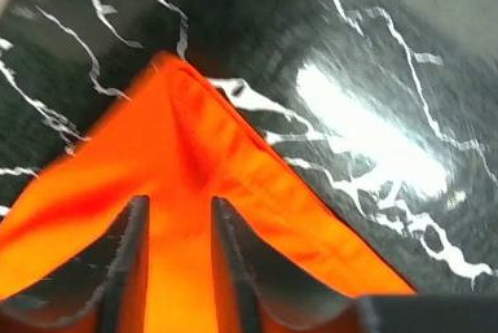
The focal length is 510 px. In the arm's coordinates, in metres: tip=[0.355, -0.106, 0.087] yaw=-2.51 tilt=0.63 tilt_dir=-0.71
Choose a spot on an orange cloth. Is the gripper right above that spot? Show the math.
Orange cloth: pixel (175, 145)
Where the gripper would land: (208, 144)
Error right in the image ≈ -0.014 m
Error up in the image ≈ -0.001 m
Image right, in the arm's axes = (cos(yaw), sin(yaw)) = (cos(-2.51), sin(-2.51)) = (-0.807, -0.590)
Image up, in the arm's axes = (-sin(yaw), cos(yaw)) = (0.590, -0.807)
Move = error right × image right + error up × image up = -0.014 × (-0.807, -0.590) + (-0.001) × (0.590, -0.807) = (0.011, 0.009) m
Target = tip + move = (0.355, -0.106) + (0.011, 0.009) = (0.366, -0.097) m
Length of the move = √(0.011² + 0.009²) = 0.014 m
Lined up (within 0.02 m)? 0.014 < 0.02, so yes
